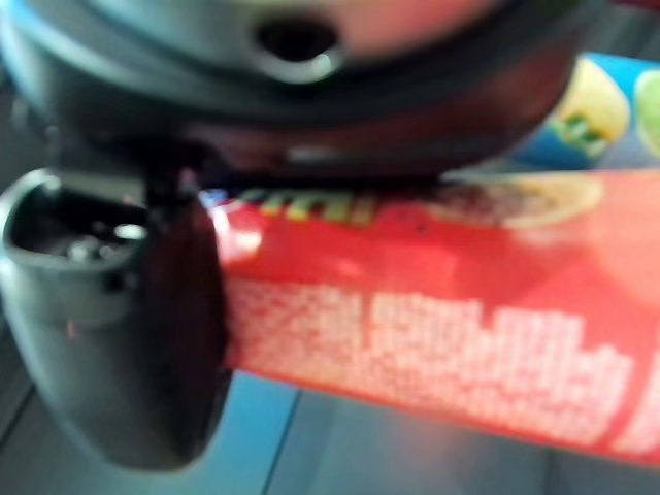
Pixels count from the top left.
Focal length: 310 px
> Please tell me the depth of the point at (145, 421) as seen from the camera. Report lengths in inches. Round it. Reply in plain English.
From the lens, the point at (145, 421) is about 3 inches away.
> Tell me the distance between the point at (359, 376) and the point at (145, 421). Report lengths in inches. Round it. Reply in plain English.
As the crow flies, the point at (359, 376) to the point at (145, 421) is 2 inches.
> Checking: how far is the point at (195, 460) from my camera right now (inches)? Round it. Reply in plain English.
In camera coordinates, the point at (195, 460) has a depth of 3 inches.
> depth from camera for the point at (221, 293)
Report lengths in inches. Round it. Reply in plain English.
The distance between the lens and the point at (221, 293) is 3 inches.
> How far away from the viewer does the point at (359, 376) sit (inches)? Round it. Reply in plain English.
The point at (359, 376) has a depth from the camera of 3 inches.
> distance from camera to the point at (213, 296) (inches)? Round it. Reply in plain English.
From where the picture was taken, the point at (213, 296) is about 3 inches away.
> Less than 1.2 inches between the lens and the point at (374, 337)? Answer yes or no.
no
